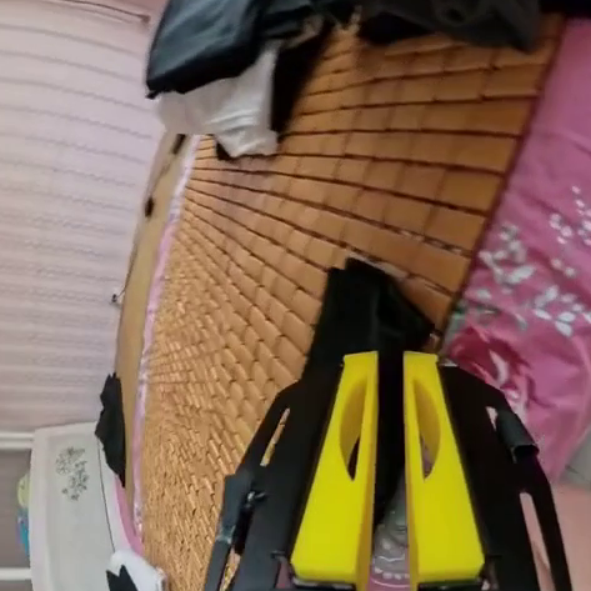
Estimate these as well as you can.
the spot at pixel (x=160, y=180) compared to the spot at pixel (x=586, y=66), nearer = spot at pixel (x=586, y=66)
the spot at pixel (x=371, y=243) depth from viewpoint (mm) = 276
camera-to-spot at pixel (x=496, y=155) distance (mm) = 189
